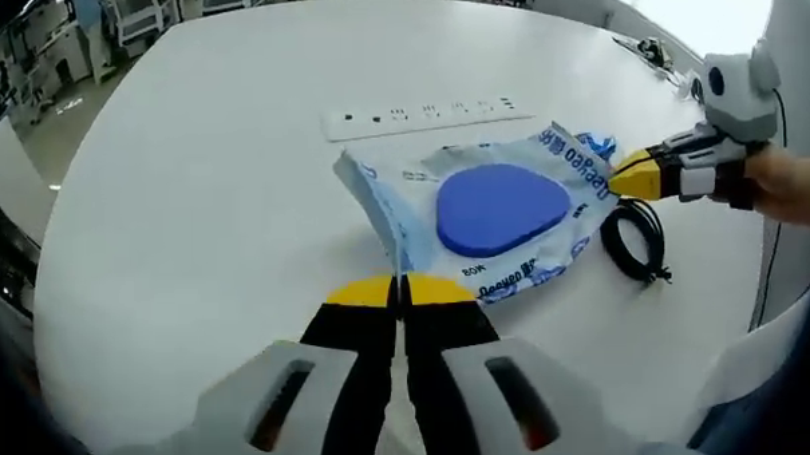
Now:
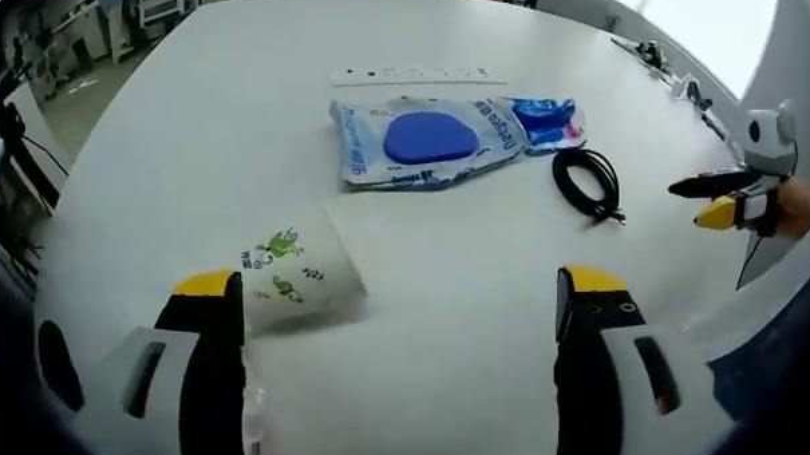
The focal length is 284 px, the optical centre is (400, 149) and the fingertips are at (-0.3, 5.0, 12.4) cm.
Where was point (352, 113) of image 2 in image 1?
[376, 177]
